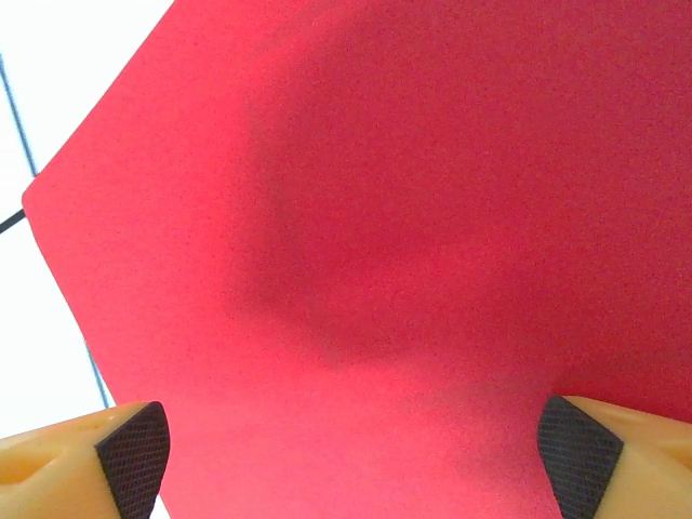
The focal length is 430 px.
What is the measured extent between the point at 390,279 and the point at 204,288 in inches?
2.37

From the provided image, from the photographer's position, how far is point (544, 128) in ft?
0.285

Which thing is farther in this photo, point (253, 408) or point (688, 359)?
point (253, 408)

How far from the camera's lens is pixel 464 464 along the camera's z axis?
102 mm

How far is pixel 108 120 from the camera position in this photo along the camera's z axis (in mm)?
141

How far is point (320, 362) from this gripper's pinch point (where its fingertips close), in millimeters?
26

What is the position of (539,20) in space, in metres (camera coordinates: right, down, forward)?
(0.039, -0.049, 0.085)

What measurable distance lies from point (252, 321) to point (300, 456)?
41 mm

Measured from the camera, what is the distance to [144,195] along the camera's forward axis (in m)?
0.138

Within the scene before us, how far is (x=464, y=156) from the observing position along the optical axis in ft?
0.309

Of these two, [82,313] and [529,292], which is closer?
[529,292]

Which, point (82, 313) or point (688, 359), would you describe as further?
point (82, 313)

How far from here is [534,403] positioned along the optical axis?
94 mm

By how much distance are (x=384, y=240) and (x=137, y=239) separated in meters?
0.087

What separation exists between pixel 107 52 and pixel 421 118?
0.357ft

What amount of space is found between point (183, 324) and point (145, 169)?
0.051 m

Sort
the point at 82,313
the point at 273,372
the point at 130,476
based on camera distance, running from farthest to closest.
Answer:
the point at 82,313, the point at 273,372, the point at 130,476

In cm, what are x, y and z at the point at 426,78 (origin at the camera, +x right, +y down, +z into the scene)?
(1.8, -4.2, 9.6)

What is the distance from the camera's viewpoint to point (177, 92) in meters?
0.127

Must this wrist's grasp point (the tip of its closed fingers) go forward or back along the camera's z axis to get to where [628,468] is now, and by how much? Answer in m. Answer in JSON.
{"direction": "back", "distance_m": 0.028}

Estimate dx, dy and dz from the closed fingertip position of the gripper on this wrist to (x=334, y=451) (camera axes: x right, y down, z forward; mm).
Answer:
(-5, 17, 24)

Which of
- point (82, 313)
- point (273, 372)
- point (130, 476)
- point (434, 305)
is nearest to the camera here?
point (130, 476)

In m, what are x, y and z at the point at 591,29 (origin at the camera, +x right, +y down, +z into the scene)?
(0.048, -0.045, 0.082)

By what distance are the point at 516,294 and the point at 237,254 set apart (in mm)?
76

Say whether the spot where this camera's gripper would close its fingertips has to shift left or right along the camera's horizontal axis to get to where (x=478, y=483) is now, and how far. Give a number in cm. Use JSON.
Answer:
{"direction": "right", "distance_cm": 3.0}

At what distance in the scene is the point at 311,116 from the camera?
0.109 metres

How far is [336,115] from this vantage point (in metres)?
0.106
